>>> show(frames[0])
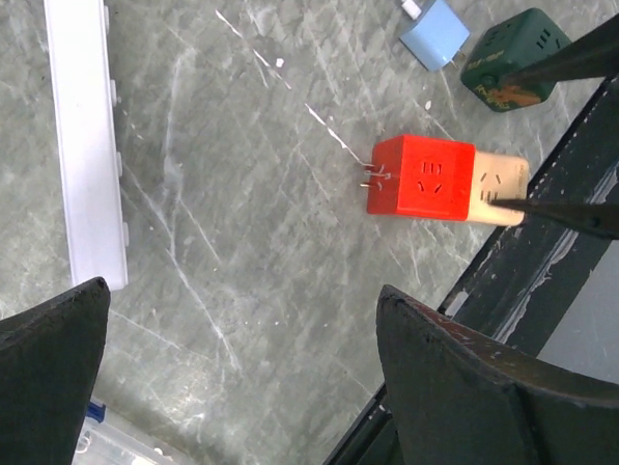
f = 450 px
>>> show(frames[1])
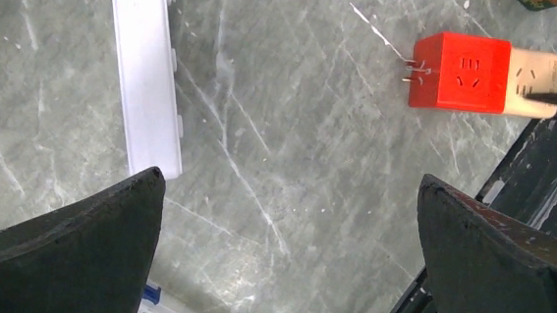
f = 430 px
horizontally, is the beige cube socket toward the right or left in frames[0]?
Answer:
right
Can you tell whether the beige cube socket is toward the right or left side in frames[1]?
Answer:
right
